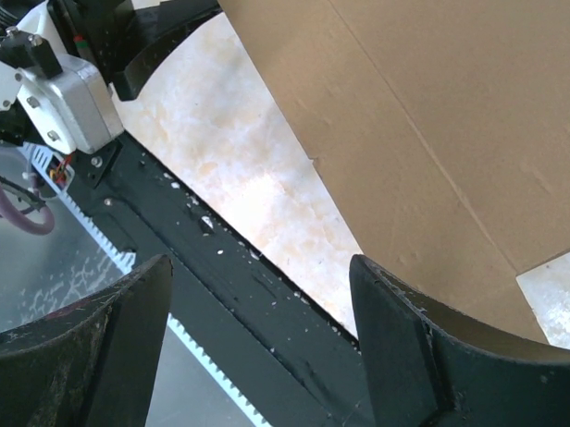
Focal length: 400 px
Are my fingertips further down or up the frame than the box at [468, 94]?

In the frame, the fingertips appear further down.

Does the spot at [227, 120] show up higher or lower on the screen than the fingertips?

The spot at [227, 120] is higher in the frame.

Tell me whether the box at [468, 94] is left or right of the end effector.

Right!

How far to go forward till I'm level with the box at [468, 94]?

The box at [468, 94]: 99mm.

